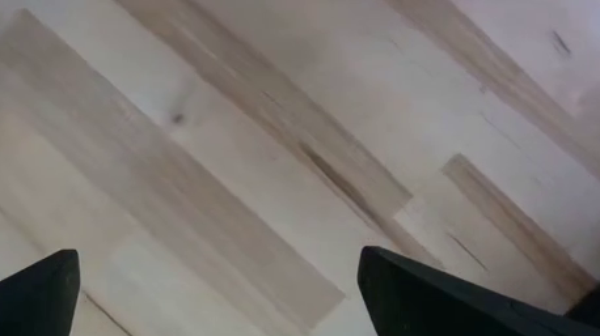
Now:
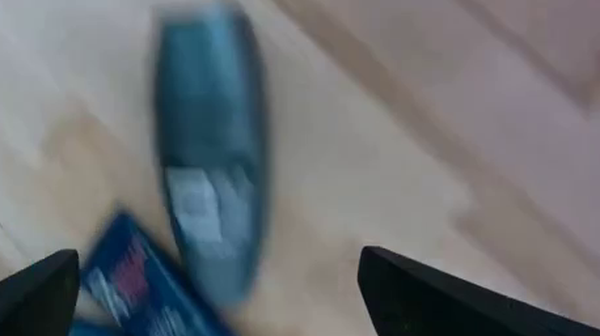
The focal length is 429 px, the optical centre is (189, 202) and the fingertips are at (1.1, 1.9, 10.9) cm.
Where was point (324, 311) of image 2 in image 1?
[14, 80]
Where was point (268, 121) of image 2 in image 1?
out of view
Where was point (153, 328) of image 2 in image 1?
out of view
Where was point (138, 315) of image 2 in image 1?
out of view
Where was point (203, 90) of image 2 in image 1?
out of view
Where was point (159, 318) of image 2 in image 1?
out of view
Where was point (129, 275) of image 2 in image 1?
out of view
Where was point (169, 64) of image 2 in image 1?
out of view
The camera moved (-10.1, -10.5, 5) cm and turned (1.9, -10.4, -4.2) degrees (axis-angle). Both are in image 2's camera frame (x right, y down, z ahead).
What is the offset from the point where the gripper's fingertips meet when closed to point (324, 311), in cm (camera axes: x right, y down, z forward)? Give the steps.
Same point in image 1: (14, 80)
Lens distortion: small
With the camera's turn undone = (14, 80) rotated by (-1.9, 10.4, 4.2) degrees = (109, 92)
Disparity in y = 92 - 311 = -219 px
Pixels from centre = 92 - 202 = -110 px
Depth = (focal length * move down - pixels from centre * move ahead) / disparity = (429 * (-10.5) - (-110) * 5) / (-219) = (-4504.5 - (-550)) / (-219) = -3954.5 / (-219) = 18.1 cm
Right of the camera = (x - centre x) * depth / focal length = (324 - 189) * 18.1 / 429 = 5.7 cm
Down from the camera = (y - centre y) * depth / focal length = (311 - 202) * 18.1 / 429 = 4.6 cm
Offset = (right, down, depth) - fingertips = (5.7, 4.6, 18.1) - (1.1, 1.9, 10.9) = (4.6, 2.7, 7.2) cm
Between the fingers? no
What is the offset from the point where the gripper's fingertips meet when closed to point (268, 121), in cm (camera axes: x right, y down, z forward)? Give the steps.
Same point in image 1: out of view, so can't triangulate
Estimated depth: about 17.7 cm
Right of the camera = (x - centre x) * depth / focal length = (268 - 189) * 17.7 / 429 = 3.3 cm
Down from the camera = (y - centre y) * depth / focal length = (121 - 202) * 17.7 / 429 = -3.3 cm
Offset = (right, down, depth) - fingertips = (3.3, -3.3, 17.7) - (1.1, 1.9, 10.9) = (2.2, -5.2, 6.8) cm
Between the fingers? no
